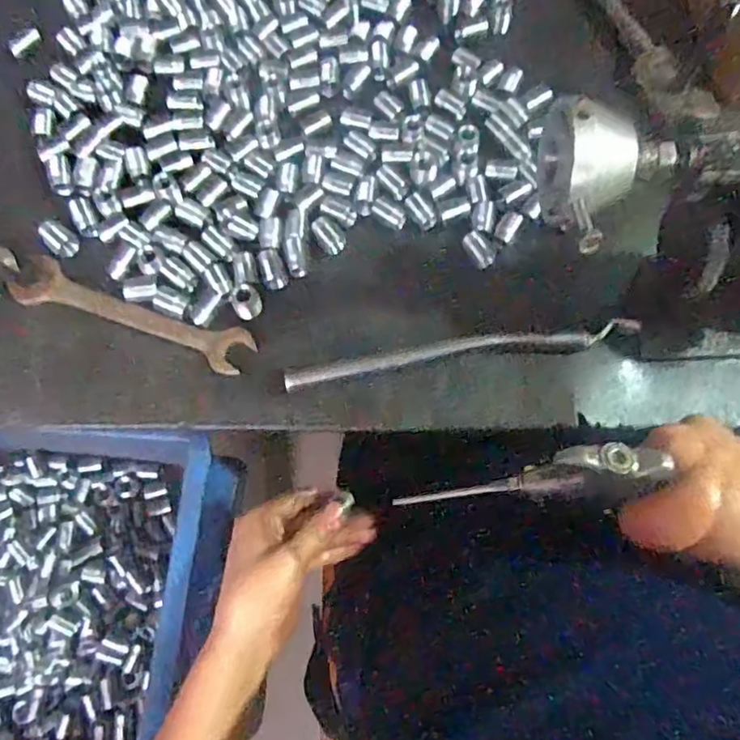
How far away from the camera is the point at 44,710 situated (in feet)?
1.683

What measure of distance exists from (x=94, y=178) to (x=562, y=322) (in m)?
0.349

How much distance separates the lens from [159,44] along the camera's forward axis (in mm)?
474

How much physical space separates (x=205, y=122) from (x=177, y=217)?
82 millimetres

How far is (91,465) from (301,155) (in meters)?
0.376

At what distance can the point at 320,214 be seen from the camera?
1.405 ft

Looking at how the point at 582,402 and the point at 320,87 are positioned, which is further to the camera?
the point at 320,87

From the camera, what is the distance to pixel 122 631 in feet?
1.717

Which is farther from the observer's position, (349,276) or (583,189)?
(349,276)

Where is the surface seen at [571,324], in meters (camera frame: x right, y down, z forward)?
(0.136, -0.031, 0.407)

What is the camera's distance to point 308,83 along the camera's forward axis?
462 mm

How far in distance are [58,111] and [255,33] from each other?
0.534 feet

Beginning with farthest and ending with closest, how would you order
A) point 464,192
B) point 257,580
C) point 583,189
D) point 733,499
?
point 464,192, point 257,580, point 733,499, point 583,189

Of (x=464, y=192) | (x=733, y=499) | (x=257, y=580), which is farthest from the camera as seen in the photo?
(x=464, y=192)

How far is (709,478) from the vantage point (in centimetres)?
30.5

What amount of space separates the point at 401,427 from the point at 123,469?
0.333 metres

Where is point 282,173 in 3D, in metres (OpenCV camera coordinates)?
(-0.064, -0.143, 0.438)

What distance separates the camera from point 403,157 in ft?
1.448

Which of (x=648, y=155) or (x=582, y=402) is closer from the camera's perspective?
(x=648, y=155)

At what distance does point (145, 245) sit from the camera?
1.372ft

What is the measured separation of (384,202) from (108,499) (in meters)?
0.395

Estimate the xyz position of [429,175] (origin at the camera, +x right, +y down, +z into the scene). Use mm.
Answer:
(43, -141, 437)

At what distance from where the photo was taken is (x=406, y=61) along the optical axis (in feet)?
1.533
